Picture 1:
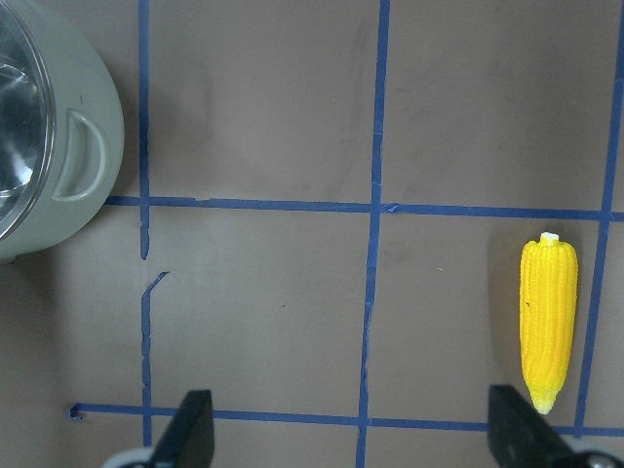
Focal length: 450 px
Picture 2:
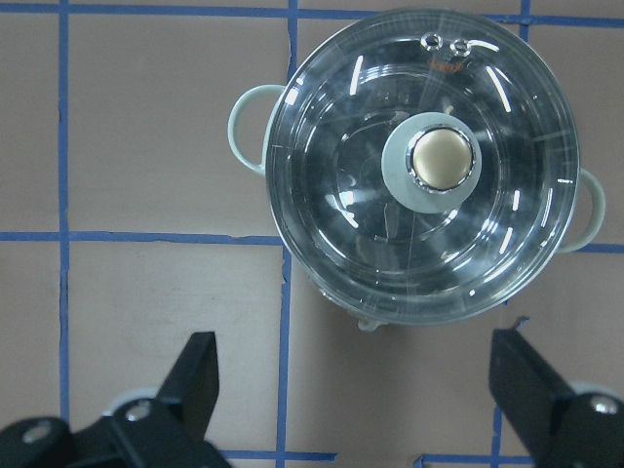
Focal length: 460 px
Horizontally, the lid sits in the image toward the right.
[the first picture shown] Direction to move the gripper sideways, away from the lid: right.
